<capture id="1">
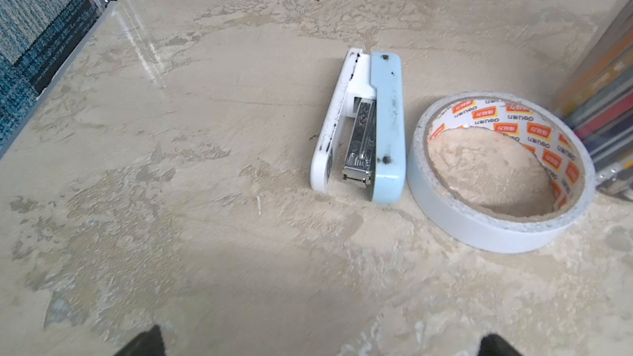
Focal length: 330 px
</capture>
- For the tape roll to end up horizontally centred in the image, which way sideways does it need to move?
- left
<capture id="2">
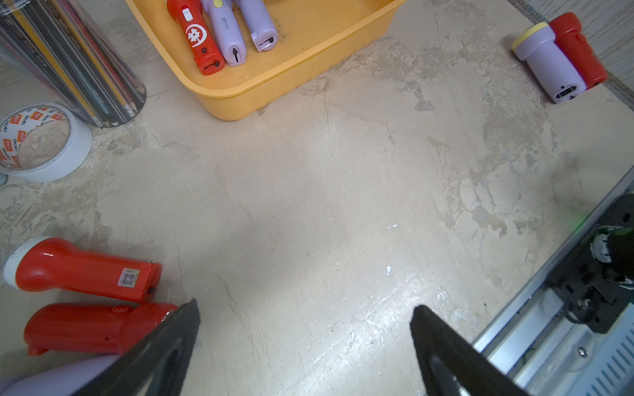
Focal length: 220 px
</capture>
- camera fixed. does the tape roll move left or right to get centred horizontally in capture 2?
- right
